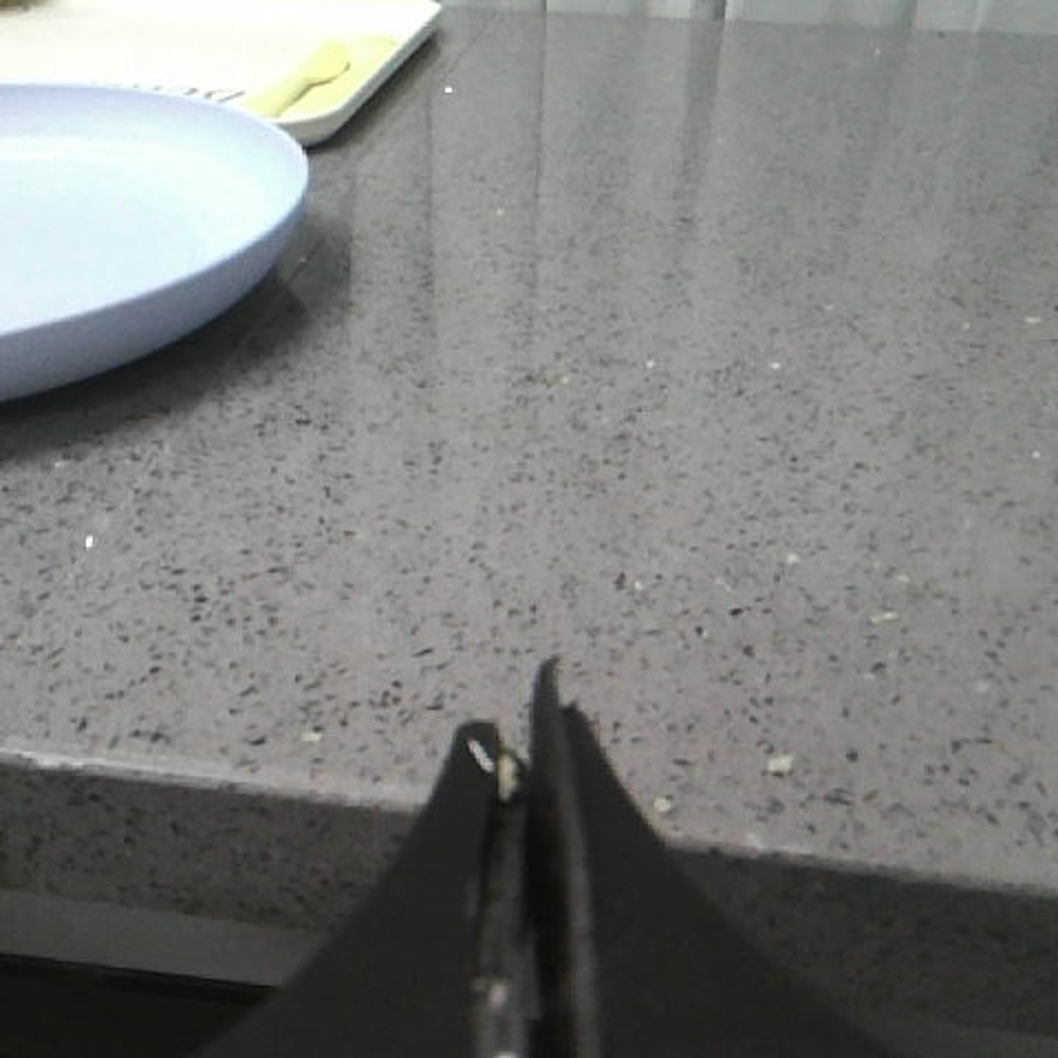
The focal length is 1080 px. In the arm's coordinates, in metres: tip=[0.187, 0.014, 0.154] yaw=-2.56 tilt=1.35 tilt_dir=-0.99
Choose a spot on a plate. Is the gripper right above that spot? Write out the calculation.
Plate: at (14, 241)
Going straight down, the gripper lands at: (536, 1049)
Offset right in the picture ~ -0.163 m
Offset up in the picture ~ 0.264 m
Picture right, in the arm's axes = (cos(yaw), sin(yaw)) = (cos(-2.56), sin(-2.56)) = (-0.836, -0.549)
Picture up, in the arm's axes = (-sin(yaw), cos(yaw)) = (0.549, -0.836)
Move = offset right * picture right + offset up * picture up = -0.163 * (-0.836, -0.549) + 0.264 * (0.549, -0.836) = (0.281, -0.131) m
New position = tip + move = (0.187, 0.014) + (0.281, -0.131) = (0.468, -0.117) m
Distance to move = sqrt(0.281**2 + (-0.131)**2) = 0.310 m
Lined up (within 0.02 m)? 0.310 >= 0.02, so no
